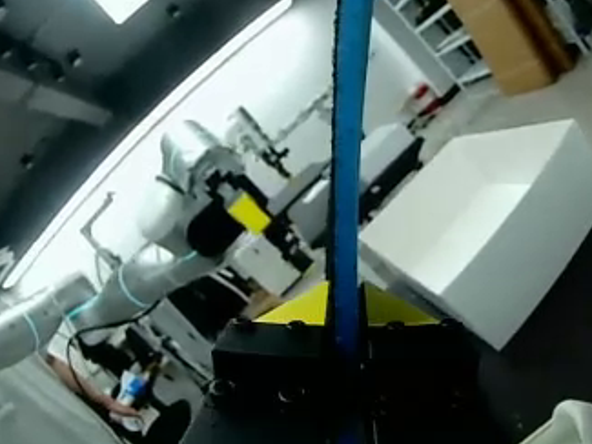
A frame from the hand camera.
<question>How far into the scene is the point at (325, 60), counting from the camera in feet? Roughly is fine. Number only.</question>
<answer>15</answer>
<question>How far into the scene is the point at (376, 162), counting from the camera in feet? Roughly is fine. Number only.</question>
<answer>6</answer>
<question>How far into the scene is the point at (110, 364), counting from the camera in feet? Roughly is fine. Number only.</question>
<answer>15</answer>
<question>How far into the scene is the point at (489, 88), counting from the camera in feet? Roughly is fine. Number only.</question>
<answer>13</answer>
